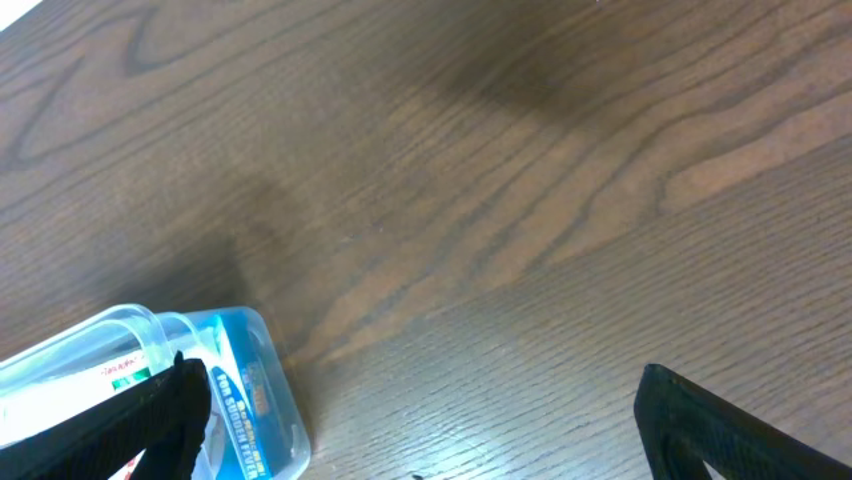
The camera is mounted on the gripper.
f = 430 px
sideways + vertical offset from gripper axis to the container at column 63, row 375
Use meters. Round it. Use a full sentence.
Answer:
To center the container at column 63, row 375 on the tool axis, the gripper moves 0.18 m to the left and 0.08 m down.
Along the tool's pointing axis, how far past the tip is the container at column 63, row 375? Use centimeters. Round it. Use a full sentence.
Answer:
In the gripper's forward direction, the gap from the tips to the container at column 63, row 375 measures 10 cm.
